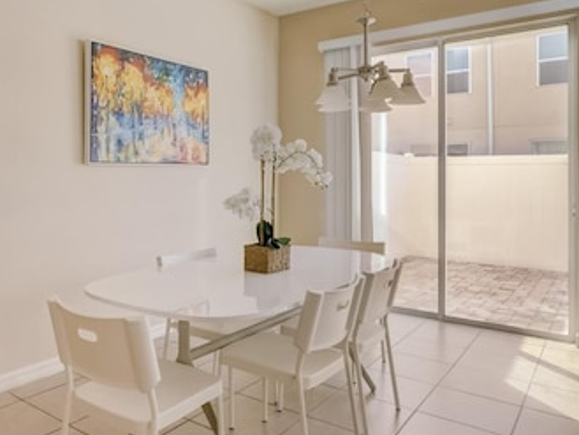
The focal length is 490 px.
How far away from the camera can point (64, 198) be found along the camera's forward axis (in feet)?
9.19

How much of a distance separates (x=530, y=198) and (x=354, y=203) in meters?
1.28

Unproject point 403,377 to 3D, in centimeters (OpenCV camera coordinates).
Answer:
(62, 92, 318)

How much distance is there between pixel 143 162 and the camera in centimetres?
329

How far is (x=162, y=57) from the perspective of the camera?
337 centimetres

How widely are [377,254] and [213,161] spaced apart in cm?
157

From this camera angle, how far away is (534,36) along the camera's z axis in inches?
156

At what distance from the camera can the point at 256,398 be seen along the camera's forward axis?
277cm

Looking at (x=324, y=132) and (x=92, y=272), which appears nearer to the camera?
(x=92, y=272)

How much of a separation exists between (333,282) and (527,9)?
2.74 metres

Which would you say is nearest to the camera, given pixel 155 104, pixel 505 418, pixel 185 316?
pixel 185 316

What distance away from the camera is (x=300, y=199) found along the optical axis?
4832mm

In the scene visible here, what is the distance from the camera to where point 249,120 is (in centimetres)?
446

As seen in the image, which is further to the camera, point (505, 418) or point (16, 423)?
point (505, 418)

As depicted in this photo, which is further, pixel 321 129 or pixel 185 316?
pixel 321 129

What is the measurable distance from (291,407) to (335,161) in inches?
95.9

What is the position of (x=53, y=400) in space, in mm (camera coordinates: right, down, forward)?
(-1254, 968, 2509)

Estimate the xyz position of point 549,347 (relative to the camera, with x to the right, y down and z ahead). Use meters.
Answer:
(1.69, 0.85, 3.87)

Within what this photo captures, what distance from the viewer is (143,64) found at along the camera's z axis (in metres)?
3.19

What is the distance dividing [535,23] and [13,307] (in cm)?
398

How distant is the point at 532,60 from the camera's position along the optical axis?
3.98m

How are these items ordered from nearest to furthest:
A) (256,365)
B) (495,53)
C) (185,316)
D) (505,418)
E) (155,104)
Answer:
1. (185,316)
2. (256,365)
3. (505,418)
4. (155,104)
5. (495,53)

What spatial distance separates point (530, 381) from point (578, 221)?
4.12ft
